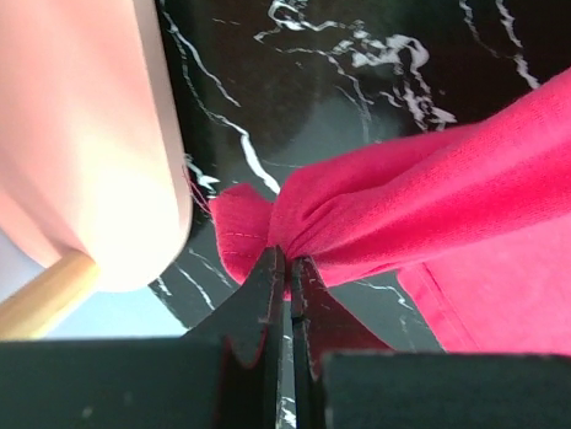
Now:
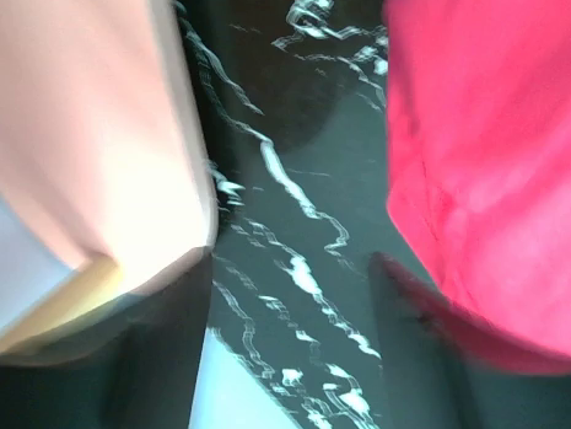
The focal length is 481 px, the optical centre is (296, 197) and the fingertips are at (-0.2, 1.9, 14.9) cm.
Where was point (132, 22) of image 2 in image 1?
[109, 19]
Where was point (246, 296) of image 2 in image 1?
[220, 294]
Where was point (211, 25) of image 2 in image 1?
[191, 17]
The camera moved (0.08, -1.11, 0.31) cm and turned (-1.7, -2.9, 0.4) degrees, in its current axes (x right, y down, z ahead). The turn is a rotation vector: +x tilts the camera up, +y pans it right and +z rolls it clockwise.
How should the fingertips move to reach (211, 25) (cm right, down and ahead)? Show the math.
In image 1: (191, 17)
Lens distortion: small
Without the rotation = (191, 17) rotated by (1.7, 2.9, -0.4) degrees = (214, 3)
Disparity in y = 3 - 25 = -22 px
Pixels from centre = 3 - 197 = -194 px
Depth = (focal length * move down - pixels from centre * move ahead) / disparity = (481 * (-1.11) - (-194) * 0.31) / (-22) = (-533.91 - (-60.14)) / (-22) = -473.77 / (-22) = 21.5 cm
Right of the camera = (x - centre x) * depth / focal length = (211 - 296) * 21.5 / 481 = -3.8 cm
Down from the camera = (y - centre y) * depth / focal length = (25 - 197) * 21.5 / 481 = -7.7 cm
From the fingertips = (right, down, depth) - fingertips = (-3.8, -7.7, 21.5) - (-0.2, 1.9, 14.9) = (-3.6, -9.6, 6.6) cm
Between the fingers? no
